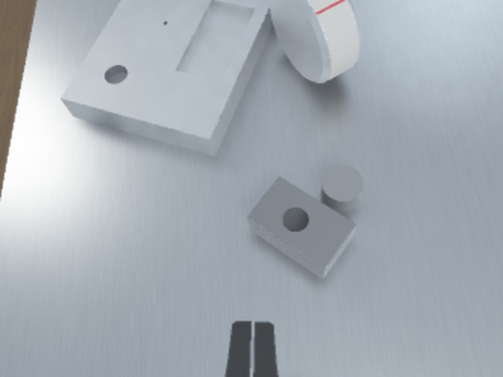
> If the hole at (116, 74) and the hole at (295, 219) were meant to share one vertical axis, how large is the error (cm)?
19.6
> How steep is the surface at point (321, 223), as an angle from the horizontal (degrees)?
0
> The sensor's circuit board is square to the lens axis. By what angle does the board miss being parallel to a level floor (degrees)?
26
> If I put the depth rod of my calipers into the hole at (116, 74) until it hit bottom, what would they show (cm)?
0.9
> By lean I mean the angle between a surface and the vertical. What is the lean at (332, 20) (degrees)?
50
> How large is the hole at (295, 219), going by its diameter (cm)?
1.8
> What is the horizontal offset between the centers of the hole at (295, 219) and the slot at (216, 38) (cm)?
17.7
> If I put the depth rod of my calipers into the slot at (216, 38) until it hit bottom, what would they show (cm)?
0.5
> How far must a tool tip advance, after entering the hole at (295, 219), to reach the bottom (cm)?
1.3
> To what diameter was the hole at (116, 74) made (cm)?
2.0
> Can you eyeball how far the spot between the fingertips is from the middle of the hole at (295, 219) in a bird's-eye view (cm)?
10.6
